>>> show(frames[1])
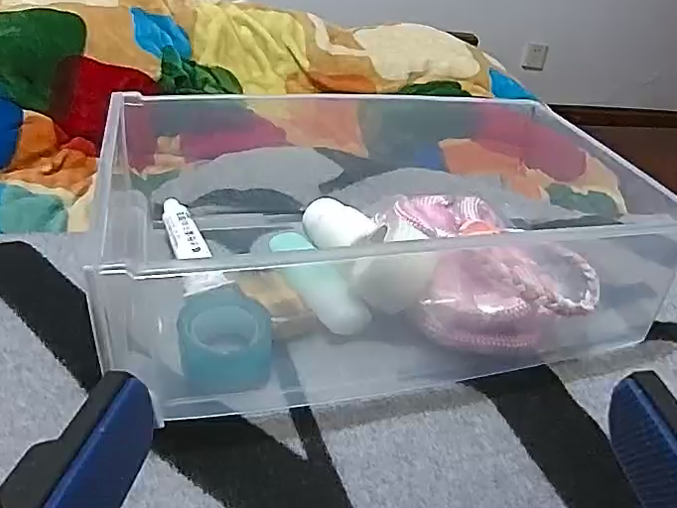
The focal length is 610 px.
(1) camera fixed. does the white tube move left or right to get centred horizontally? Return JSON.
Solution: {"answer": "right"}
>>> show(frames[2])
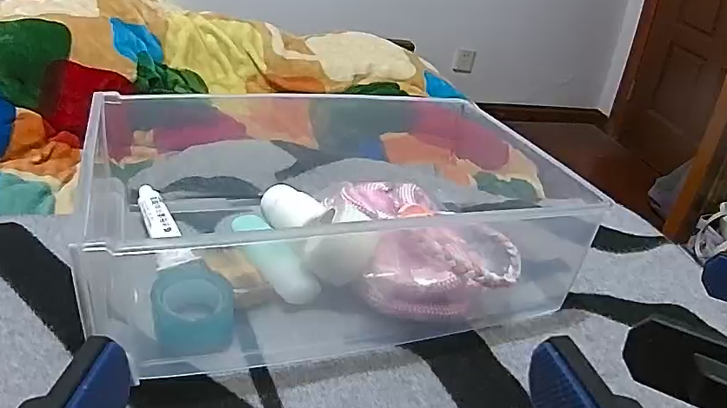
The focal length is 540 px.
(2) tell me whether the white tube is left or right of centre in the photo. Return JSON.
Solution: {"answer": "left"}
